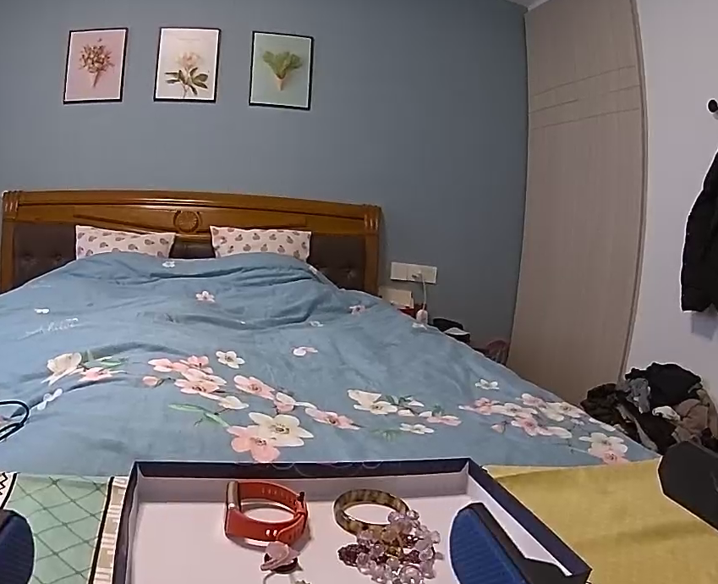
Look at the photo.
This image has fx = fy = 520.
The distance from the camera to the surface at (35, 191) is 2.08 metres.
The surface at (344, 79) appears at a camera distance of 2.47 metres.
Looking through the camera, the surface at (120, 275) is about 1.89 metres away.
